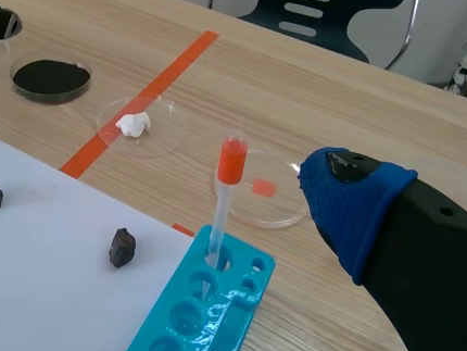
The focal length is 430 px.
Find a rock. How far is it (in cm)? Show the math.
Position in the image: (121, 253)
Edge pixels: (117, 268), (128, 232)
Span in the image = √((128 - 117)² + (268 - 232)²) = 38 px
Actual span ≈ 2.7 cm
Distance = focal length × actual span / span in the image = 430 × 2.7 / 38 = 30.6 cm
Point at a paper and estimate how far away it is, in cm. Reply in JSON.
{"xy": [17, 318], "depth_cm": 28.9}
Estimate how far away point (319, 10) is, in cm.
120.0
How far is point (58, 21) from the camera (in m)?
0.578
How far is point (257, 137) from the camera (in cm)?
45.2
